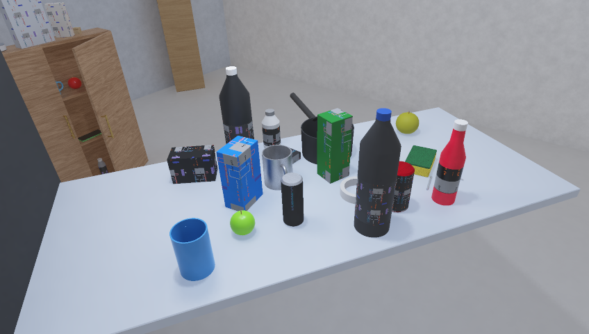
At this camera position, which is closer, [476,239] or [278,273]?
[278,273]

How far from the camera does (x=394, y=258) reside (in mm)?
1930

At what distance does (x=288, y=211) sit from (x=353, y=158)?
380 mm

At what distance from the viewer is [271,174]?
1.036 meters

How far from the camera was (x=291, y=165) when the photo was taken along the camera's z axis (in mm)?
1049

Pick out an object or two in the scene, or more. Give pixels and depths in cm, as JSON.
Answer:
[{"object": "mug", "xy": [276, 165], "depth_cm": 101.7}, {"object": "bottle", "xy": [451, 166], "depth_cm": 91.7}]

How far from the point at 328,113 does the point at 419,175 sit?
337mm

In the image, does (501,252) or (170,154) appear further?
(501,252)

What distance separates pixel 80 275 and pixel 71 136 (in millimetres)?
1804

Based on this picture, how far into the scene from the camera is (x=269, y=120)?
47.43 inches

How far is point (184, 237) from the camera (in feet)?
2.673

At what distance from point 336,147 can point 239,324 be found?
103.4cm

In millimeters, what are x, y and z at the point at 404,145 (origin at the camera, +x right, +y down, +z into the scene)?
(374, -72, 1253)

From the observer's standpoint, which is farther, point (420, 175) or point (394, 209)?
point (420, 175)

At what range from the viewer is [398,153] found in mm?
778

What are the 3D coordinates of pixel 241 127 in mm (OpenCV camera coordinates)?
(-155, -115, 1078)

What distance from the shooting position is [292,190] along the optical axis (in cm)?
86.4

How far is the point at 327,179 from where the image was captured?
3.557 ft
